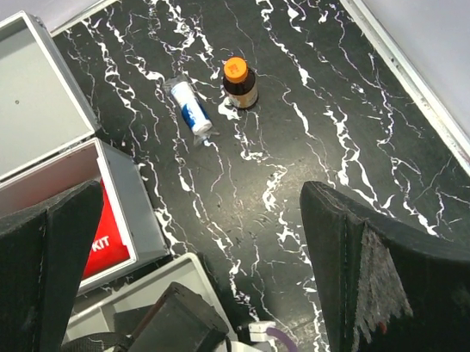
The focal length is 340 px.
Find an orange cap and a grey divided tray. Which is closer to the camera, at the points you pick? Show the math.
Orange cap: pixel (237, 70), depth ≈ 42.4 cm
Grey divided tray: pixel (95, 319), depth ≈ 47.8 cm
Depths: 42.4 < 47.8
Closer: orange cap
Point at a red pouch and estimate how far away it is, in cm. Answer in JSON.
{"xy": [108, 252], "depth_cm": 45.9}
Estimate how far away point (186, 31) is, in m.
0.566
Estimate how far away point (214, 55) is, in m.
0.546
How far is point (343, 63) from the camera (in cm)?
50.4
